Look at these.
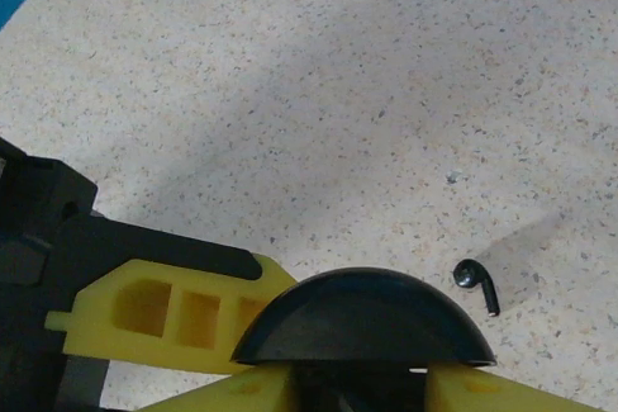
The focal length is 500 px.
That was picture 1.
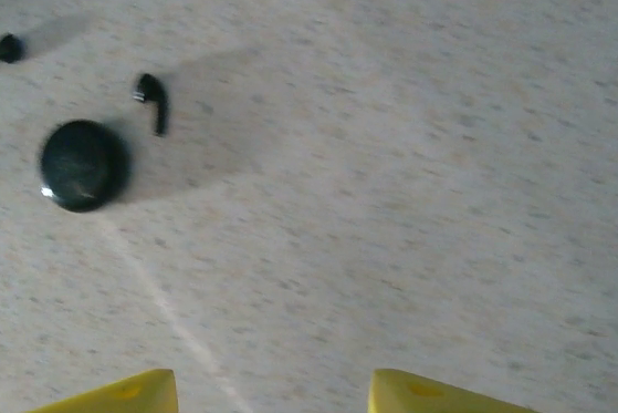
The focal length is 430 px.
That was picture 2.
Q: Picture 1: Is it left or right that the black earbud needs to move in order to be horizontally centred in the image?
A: left
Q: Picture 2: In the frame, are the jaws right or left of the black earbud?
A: right
